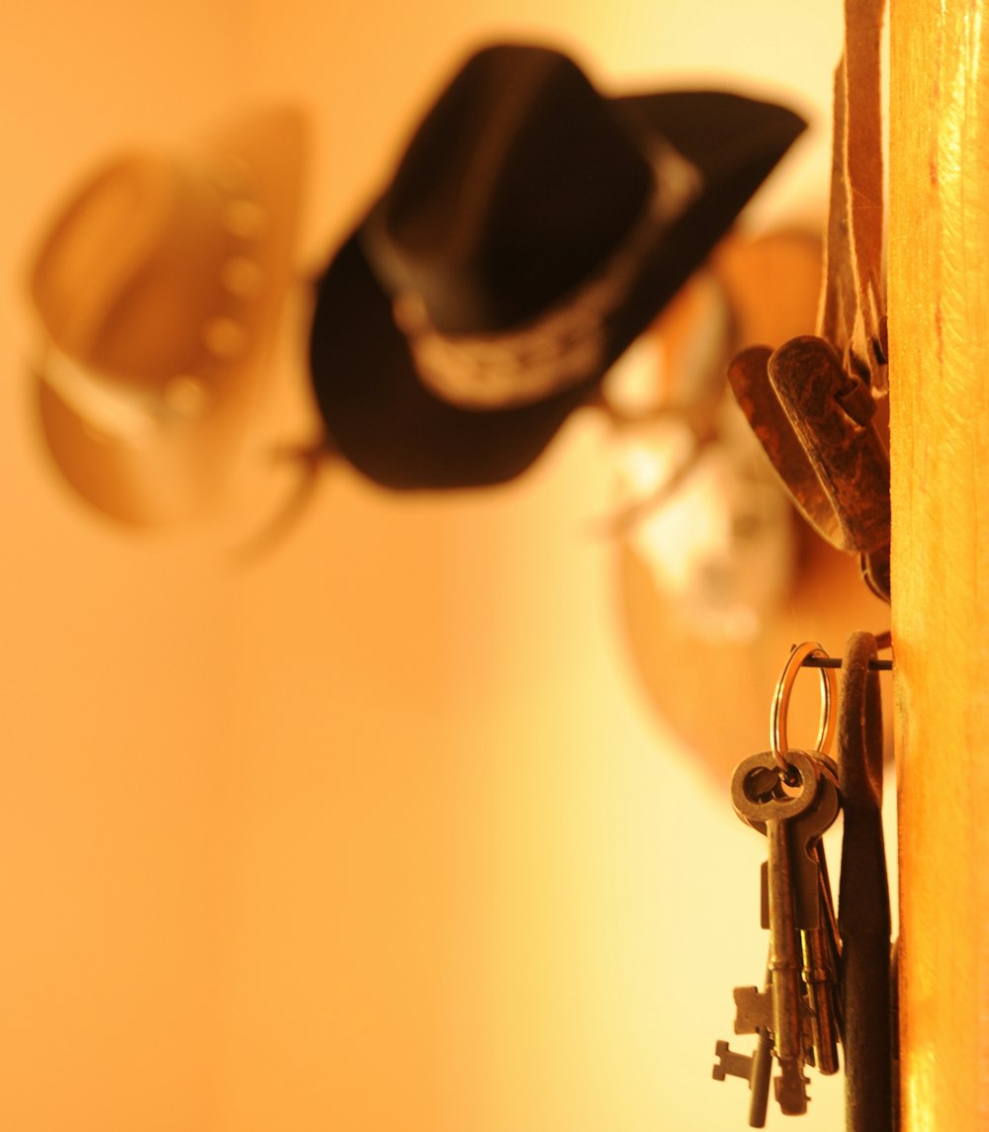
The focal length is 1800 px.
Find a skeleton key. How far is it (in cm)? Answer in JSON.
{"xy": [779, 904], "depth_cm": 41.2}
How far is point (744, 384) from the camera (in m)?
0.465
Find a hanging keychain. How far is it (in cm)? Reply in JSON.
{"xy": [791, 908], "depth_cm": 41.2}
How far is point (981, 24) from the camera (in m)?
0.382
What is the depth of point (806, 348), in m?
0.428
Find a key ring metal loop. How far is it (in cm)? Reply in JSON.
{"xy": [784, 703], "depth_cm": 42.8}
